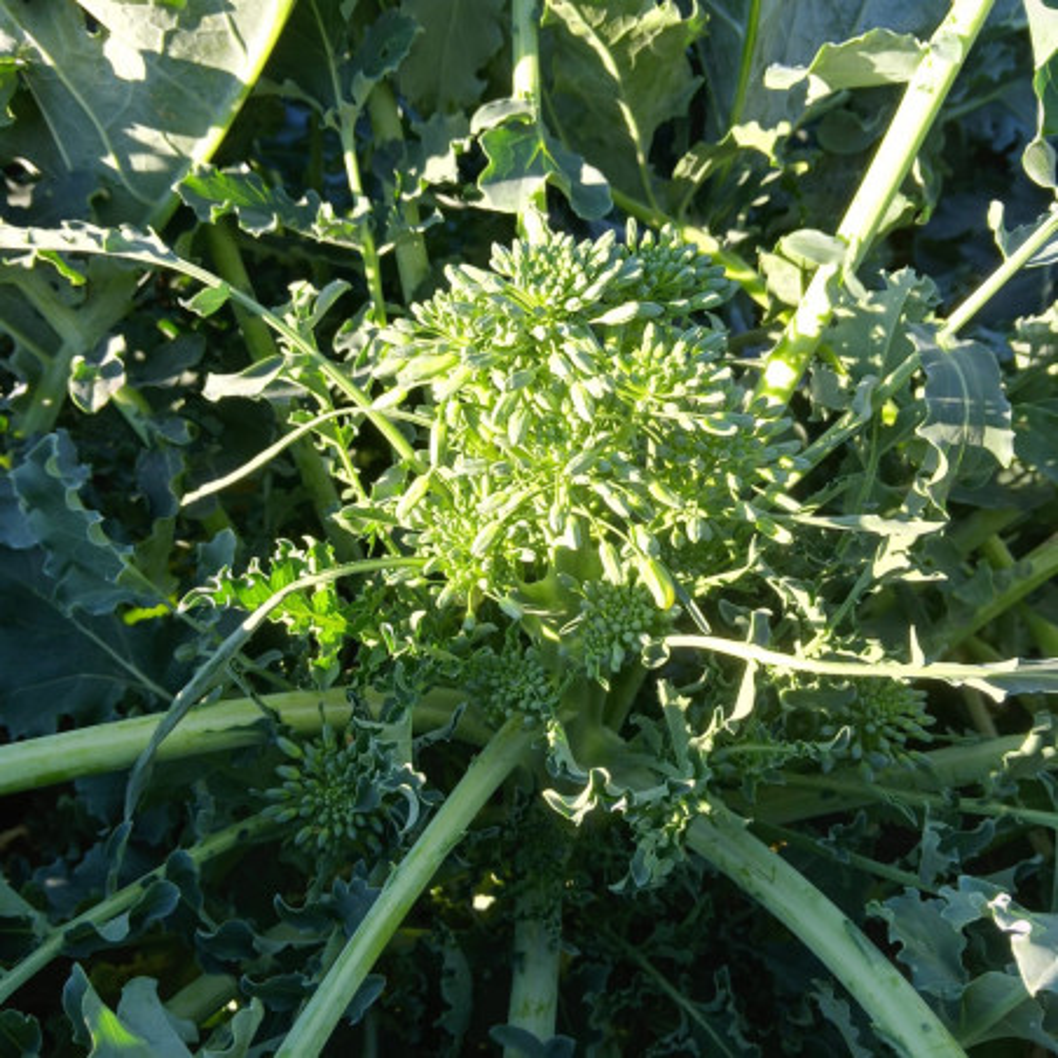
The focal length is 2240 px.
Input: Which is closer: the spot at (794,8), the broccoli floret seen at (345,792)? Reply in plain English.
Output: I'd say the broccoli floret seen at (345,792).
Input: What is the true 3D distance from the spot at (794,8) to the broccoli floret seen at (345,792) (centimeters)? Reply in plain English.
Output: Roughly 27.6 centimeters.
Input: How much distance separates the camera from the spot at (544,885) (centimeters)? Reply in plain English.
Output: Estimated at 60.7 centimeters.
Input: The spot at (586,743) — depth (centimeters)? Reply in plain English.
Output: The spot at (586,743) sits about 59.8 centimeters away.
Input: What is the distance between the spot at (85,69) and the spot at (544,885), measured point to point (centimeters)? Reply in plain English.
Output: The distance is about 26.8 centimeters.
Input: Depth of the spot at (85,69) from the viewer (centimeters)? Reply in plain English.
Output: I'd estimate 64.6 centimeters.
